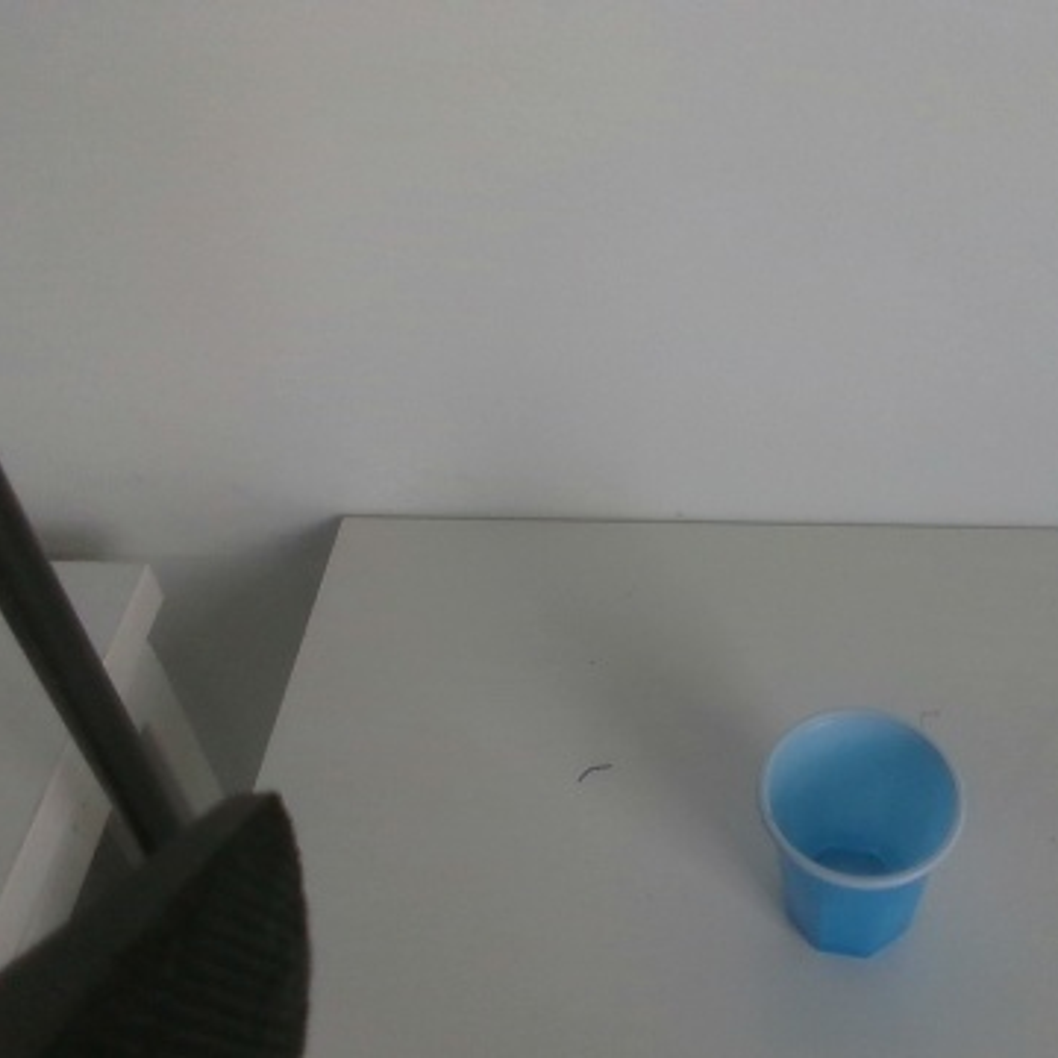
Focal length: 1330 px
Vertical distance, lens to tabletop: 47 cm
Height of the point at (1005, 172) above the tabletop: 20 cm
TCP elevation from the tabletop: 37 cm
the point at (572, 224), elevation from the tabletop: 17 cm
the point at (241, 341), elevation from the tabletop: 11 cm
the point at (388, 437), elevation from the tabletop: 5 cm
